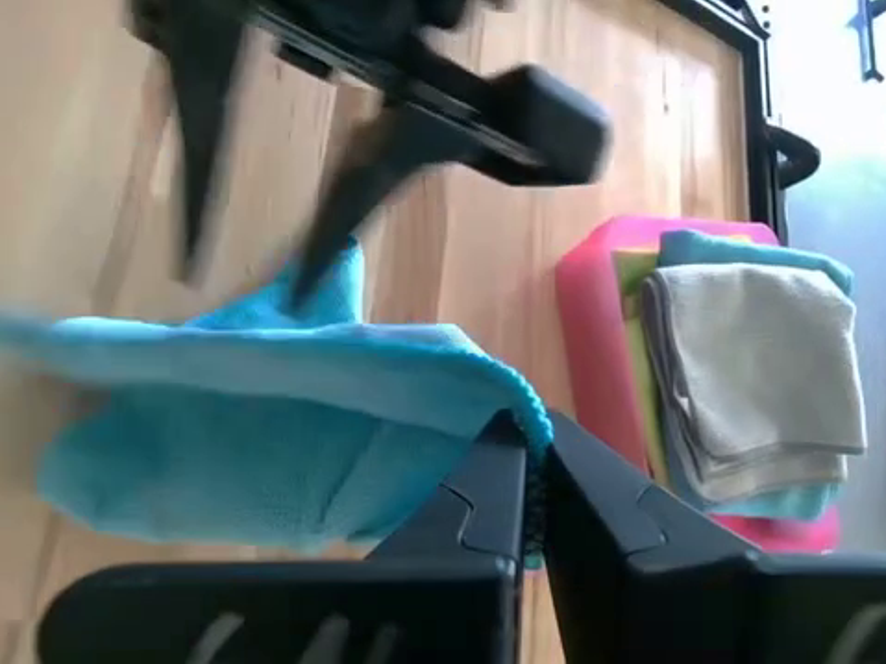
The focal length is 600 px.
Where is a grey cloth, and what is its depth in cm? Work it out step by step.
Position in the image: (748, 322)
Opposite edges: (743, 265), (764, 490)
Size in the image = √((764 - 743)² + (490 - 265)²) = 226 px
Actual size ≈ 15.5 cm
Distance = focal length · actual size / size in the image = 600 · 15.5 / 226 = 41.2 cm
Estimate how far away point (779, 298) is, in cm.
41.5
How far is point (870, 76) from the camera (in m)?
2.556
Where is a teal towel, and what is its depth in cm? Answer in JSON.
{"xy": [801, 504], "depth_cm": 43.0}
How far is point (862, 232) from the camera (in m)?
2.300
